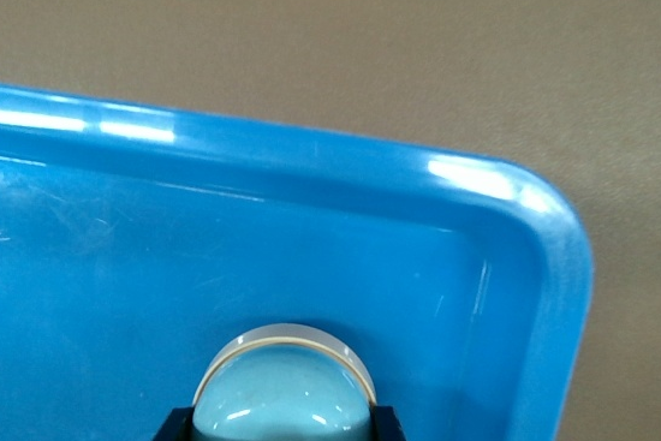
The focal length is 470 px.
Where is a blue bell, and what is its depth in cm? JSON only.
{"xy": [283, 429], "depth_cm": 12.9}
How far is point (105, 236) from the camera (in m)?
0.18
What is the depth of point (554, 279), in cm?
13.6
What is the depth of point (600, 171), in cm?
16.0
